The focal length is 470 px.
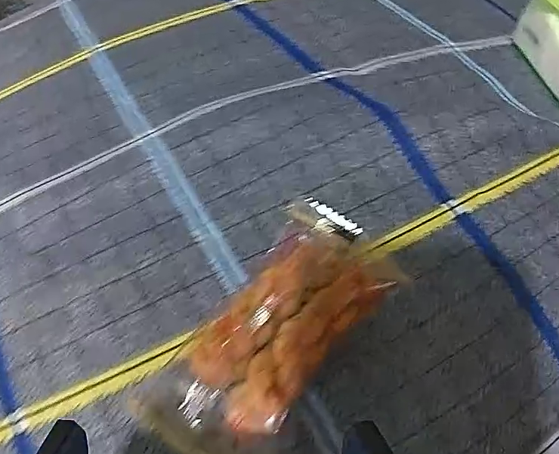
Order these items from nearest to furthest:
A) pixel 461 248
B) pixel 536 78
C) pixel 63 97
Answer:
pixel 461 248 < pixel 63 97 < pixel 536 78

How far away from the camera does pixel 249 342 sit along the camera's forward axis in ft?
0.484

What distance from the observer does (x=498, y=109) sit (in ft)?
0.816

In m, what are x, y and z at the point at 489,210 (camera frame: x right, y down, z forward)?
(0.100, -0.011, 0.206)

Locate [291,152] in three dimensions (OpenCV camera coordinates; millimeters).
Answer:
(6, -35, 221)

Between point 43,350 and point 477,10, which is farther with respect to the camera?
point 477,10

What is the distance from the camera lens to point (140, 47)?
0.279m

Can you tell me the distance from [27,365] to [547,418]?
0.685ft

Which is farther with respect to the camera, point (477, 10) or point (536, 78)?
point (477, 10)

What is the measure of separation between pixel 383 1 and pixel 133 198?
0.243m

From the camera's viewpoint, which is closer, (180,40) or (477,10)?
(180,40)

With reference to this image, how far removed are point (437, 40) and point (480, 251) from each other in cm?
16.9

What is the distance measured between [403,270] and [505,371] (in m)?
0.059

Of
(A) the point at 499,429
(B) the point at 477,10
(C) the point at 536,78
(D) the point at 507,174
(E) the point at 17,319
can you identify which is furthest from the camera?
(B) the point at 477,10

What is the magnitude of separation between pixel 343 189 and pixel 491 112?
4.51 inches

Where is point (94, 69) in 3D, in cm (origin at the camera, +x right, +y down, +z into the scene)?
(-11.2, -10.4, 26.8)

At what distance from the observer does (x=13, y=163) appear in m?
0.223

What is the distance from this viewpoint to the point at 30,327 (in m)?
0.168

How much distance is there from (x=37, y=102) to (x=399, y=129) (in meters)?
0.210

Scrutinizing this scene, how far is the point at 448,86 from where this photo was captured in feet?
0.847

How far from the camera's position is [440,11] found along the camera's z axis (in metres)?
0.316

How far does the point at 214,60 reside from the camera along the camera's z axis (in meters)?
0.267

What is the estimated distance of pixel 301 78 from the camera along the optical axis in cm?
25.6
